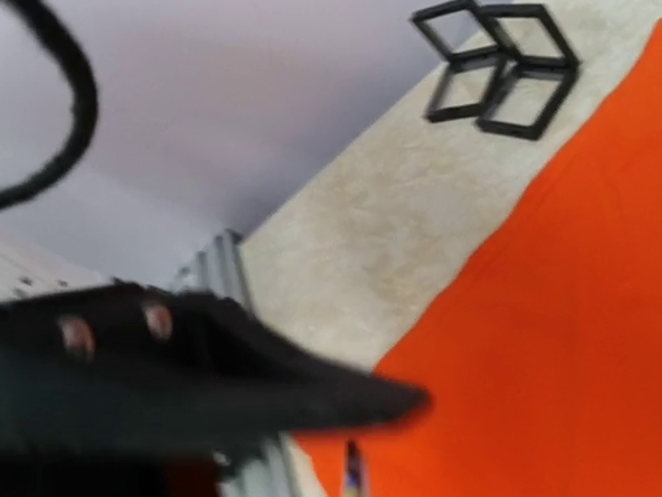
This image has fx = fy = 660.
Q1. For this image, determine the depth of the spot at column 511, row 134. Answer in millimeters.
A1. 527mm.

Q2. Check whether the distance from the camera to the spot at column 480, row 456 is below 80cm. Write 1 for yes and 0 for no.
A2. 1

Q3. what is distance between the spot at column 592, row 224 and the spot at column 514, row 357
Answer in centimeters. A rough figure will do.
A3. 10cm.

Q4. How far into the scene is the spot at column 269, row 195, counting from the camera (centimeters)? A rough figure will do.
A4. 76cm.

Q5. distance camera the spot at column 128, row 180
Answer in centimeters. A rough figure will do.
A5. 70cm.

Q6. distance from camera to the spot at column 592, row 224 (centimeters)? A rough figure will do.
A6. 42cm.

